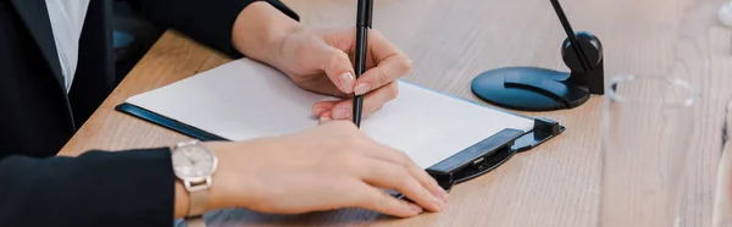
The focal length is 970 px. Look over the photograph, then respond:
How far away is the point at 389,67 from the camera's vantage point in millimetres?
1092

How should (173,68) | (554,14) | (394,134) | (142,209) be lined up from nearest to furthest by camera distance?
(142,209) → (394,134) → (173,68) → (554,14)

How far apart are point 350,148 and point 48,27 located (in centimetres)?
46

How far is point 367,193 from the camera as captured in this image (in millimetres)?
857

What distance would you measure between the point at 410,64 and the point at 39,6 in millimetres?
439

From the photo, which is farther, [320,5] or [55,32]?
[320,5]

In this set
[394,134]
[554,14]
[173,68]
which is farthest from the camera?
[554,14]

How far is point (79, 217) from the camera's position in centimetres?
80

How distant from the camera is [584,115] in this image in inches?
43.9

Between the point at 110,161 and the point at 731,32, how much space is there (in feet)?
3.09

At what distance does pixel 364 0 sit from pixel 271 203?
26 cm

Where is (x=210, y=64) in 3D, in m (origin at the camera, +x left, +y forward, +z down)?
(0.20, 1.25, -0.06)

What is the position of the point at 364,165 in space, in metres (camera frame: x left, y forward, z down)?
(0.00, 0.88, 0.05)

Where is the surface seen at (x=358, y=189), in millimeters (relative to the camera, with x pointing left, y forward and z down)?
(7, 856, 67)

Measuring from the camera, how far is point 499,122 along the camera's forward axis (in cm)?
105

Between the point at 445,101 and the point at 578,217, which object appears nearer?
the point at 578,217

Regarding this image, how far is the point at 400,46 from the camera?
1.31 meters

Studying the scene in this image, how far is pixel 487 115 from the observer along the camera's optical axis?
1072 millimetres

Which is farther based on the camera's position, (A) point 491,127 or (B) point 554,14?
(B) point 554,14

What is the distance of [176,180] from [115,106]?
0.99ft

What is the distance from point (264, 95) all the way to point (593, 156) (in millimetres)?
379

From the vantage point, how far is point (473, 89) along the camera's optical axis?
3.85ft

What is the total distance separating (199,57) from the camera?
127 cm
